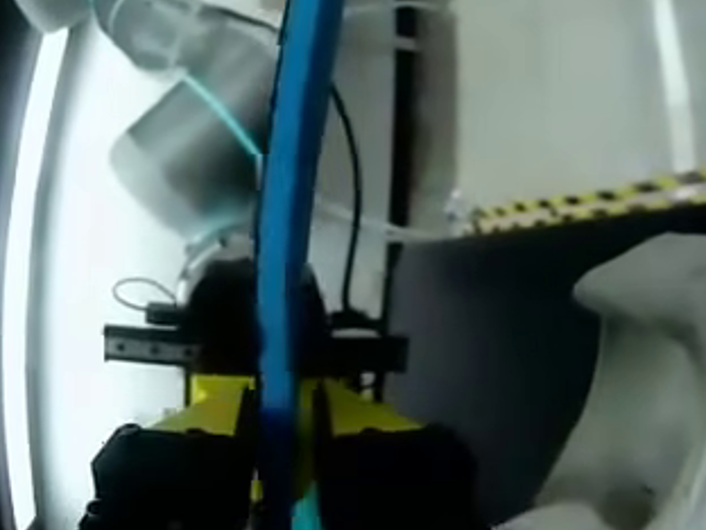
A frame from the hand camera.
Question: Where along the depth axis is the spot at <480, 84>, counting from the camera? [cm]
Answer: That's 217.6 centimetres.

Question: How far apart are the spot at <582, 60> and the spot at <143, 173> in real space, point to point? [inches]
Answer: Around 61.4 inches.

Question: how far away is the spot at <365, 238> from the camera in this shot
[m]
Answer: 3.177 metres or so.

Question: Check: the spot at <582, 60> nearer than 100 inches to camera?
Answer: Yes

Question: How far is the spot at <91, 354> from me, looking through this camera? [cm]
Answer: Approximately 284.3 centimetres.

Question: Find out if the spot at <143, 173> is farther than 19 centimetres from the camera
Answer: Yes

